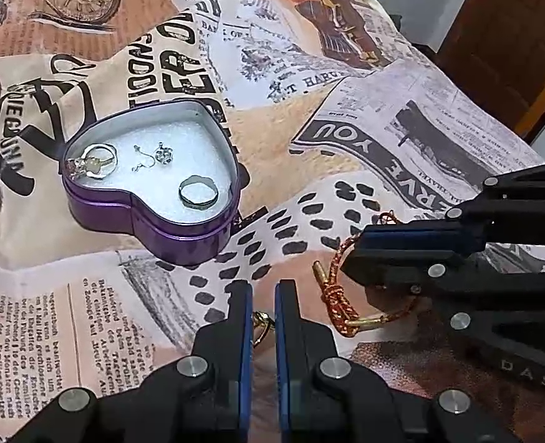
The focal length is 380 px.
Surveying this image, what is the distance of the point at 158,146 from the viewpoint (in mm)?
219

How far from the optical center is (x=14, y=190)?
191 millimetres

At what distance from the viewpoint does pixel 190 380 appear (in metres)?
0.077

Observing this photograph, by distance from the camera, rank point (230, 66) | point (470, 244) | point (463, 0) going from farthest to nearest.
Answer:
1. point (463, 0)
2. point (230, 66)
3. point (470, 244)

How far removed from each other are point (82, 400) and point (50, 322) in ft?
0.357

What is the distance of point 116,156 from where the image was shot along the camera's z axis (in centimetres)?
20.8

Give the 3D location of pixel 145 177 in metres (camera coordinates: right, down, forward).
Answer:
(-0.070, -0.024, 0.203)

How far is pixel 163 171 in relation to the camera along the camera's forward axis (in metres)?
0.208

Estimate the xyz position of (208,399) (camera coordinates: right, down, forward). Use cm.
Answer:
(-1.4, 3.9, 7.6)

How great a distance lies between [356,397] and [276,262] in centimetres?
11.1

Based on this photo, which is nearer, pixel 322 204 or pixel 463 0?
pixel 322 204

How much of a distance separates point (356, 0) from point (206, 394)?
68.8 cm

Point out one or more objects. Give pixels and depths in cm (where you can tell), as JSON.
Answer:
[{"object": "earring", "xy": [160, 155], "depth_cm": 21.5}, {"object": "ring", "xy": [199, 192]}, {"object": "purple heart-shaped tin", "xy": [115, 214], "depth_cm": 18.8}, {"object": "red-orange cord bracelet", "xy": [336, 300]}]

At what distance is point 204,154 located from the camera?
22.0 centimetres

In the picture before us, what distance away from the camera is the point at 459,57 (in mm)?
1844

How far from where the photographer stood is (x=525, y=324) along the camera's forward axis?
0.098 m

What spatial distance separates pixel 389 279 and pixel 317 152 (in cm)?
10.8

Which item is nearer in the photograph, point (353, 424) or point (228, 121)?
point (353, 424)
